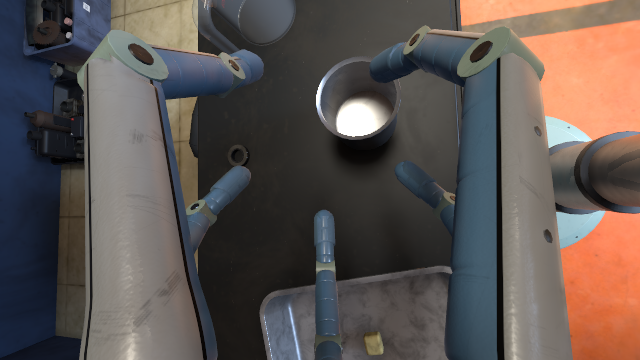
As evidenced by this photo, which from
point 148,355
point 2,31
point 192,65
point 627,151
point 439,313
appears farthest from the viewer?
point 2,31

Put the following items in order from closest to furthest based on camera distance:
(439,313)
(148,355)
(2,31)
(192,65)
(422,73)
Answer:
(148,355) < (192,65) < (439,313) < (422,73) < (2,31)

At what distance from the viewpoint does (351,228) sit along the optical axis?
381 millimetres

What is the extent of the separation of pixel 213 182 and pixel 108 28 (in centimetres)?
187.1

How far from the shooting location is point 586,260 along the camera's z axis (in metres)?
1.00

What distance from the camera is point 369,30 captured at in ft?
1.28

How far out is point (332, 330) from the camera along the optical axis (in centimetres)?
14.8

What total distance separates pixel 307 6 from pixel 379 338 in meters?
0.48

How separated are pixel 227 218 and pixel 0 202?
1.83 m

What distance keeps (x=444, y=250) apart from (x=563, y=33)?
124.6 cm

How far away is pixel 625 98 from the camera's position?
3.283 ft

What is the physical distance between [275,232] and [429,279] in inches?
8.65

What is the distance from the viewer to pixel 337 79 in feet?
1.07

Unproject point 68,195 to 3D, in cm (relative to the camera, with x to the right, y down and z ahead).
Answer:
(-153.7, 9.5, 167.9)

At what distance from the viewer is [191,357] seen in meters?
0.04

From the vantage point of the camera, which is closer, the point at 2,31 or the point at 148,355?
the point at 148,355

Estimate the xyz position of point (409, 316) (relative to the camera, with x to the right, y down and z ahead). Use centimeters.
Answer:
(11.5, 17.5, 35.3)

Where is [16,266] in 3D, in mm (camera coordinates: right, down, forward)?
(-1642, 468, 1487)

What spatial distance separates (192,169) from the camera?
146.1cm

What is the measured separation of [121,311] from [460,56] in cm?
9.1

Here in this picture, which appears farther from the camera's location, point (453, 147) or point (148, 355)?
point (453, 147)

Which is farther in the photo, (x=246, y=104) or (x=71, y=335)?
(x=71, y=335)

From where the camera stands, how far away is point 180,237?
0.152ft
